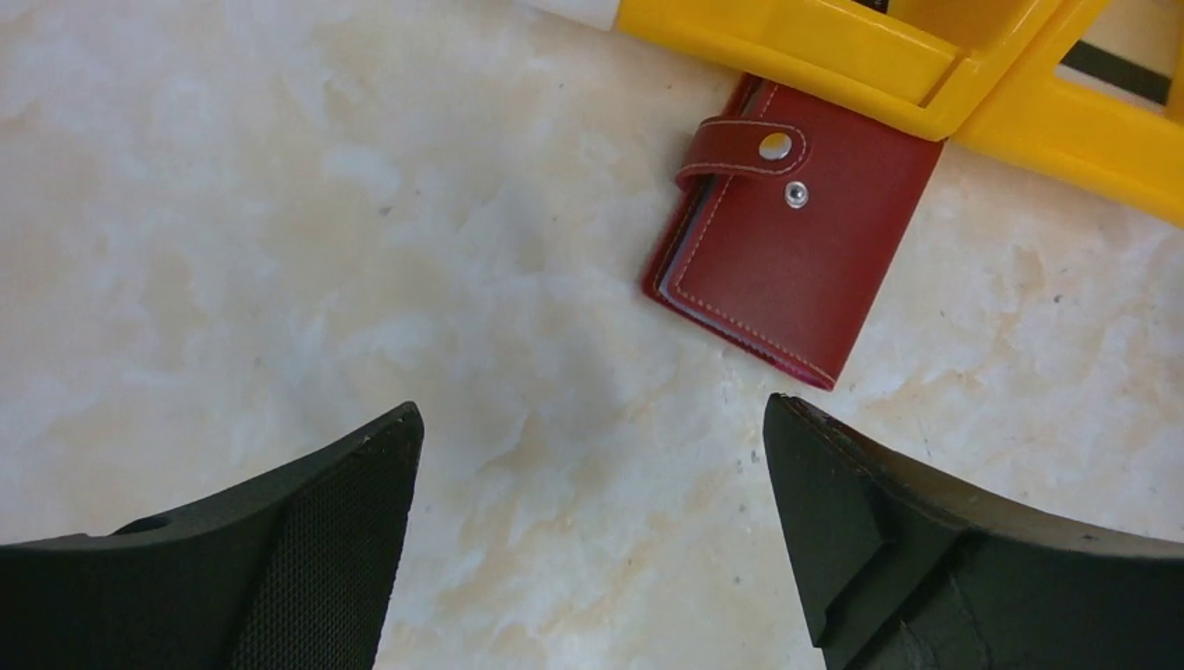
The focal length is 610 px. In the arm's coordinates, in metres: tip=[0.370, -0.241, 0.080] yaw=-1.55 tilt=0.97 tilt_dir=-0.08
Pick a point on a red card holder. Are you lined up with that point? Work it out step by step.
Red card holder: at (778, 217)
Where the gripper would land if lowered vertically: (574, 406)
Gap right in the picture ≈ 0.065 m
Gap up in the picture ≈ 0.064 m
Picture right, in the arm's axes = (cos(yaw), sin(yaw)) = (cos(-1.55), sin(-1.55)) = (0.021, -1.000)
Picture up, in the arm's axes = (-sin(yaw), cos(yaw)) = (1.000, 0.021)
Move = gap right × picture right + gap up × picture up = 0.065 × (0.021, -1.000) + 0.064 × (1.000, 0.021) = (0.065, -0.064) m
Goal = tip + move = (0.370, -0.241) + (0.065, -0.064) = (0.435, -0.305) m
Length of the move = √(0.065² + (-0.064)²) = 0.091 m
Lined up (within 0.02 m)? 0.091 ≥ 0.02, so no
